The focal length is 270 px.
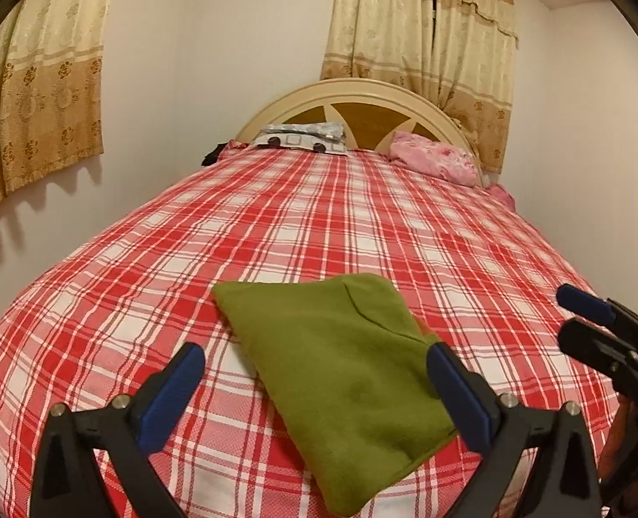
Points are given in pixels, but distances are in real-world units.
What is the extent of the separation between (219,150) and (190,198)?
1216 mm

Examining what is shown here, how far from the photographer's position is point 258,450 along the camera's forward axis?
0.186 m

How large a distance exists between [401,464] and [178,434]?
0.663 feet

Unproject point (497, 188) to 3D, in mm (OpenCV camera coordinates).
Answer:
(1351, -549, 1622)

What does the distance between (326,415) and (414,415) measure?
81mm

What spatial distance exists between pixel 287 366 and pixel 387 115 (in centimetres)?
183.3

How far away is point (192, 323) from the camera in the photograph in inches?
11.76

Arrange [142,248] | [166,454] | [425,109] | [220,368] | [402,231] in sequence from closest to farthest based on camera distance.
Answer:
1. [166,454]
2. [220,368]
3. [142,248]
4. [402,231]
5. [425,109]

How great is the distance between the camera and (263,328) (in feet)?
0.828

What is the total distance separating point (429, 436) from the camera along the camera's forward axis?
17.4cm

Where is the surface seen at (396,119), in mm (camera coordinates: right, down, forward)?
(543, -976, 1603)

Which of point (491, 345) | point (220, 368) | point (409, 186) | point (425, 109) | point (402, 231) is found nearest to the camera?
point (220, 368)

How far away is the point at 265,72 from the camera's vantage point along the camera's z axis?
5.055 feet

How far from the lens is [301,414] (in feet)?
0.592

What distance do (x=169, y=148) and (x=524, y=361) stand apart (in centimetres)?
221.9

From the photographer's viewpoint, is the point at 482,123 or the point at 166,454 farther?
the point at 482,123

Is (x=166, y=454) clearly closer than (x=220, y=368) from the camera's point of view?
Yes

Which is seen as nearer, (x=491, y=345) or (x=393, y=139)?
(x=491, y=345)

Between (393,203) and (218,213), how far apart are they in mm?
517

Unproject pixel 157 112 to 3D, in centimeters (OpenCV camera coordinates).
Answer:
(-110.9, -103.4, 138.2)

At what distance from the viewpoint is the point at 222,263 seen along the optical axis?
0.420 metres

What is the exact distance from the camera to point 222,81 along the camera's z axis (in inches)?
61.95

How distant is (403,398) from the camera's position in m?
0.208
